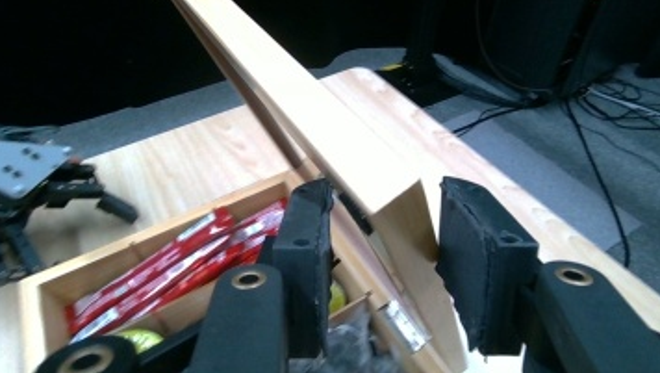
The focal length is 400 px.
Query: depth from camera for the spot at pixel (x=95, y=99)
Result: 4.1 feet
Query: Judging from the image, how far is the spot at pixel (x=601, y=268) from the spot at pixel (x=596, y=127)?
Result: 4.6 feet
Query: Find the real distance, not the image one, between the spot at pixel (x=432, y=80) and the spot at pixel (x=495, y=36).
Result: 1.0 feet
Query: What's the depth to the spot at pixel (x=601, y=268)?
Result: 1.3 feet
